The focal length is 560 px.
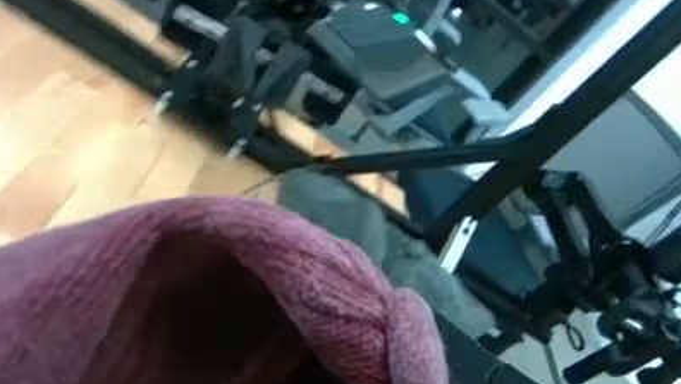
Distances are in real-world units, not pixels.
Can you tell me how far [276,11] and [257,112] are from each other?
261 millimetres

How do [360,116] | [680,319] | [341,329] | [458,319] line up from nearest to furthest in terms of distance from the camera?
[341,329]
[458,319]
[360,116]
[680,319]

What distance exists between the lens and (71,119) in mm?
599

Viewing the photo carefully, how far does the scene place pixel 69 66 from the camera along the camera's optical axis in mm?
661

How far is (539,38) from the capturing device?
3.36 meters

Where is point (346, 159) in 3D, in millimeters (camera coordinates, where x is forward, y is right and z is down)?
(767, 7, -44)

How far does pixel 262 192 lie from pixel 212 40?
0.755 feet

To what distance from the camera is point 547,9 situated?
3.31m

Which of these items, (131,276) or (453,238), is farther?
(453,238)

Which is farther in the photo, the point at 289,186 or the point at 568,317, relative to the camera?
the point at 568,317

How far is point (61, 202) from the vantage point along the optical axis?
20.17 inches

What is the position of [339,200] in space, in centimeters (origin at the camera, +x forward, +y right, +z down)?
(48.4, -0.1, 0.8)

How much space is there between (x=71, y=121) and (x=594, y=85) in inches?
23.00

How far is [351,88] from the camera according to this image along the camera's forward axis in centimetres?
55.4

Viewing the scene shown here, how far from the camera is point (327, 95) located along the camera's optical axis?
0.55 meters

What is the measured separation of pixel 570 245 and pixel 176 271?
2.878ft

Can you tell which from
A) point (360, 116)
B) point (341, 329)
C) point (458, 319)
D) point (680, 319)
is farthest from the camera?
point (680, 319)

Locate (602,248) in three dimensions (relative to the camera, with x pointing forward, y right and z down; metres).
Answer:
(0.829, 0.390, 0.085)

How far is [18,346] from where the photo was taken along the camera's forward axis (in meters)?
0.08

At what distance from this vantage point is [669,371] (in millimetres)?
700

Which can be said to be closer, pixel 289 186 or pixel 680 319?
pixel 289 186

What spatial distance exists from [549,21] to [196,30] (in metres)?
3.22
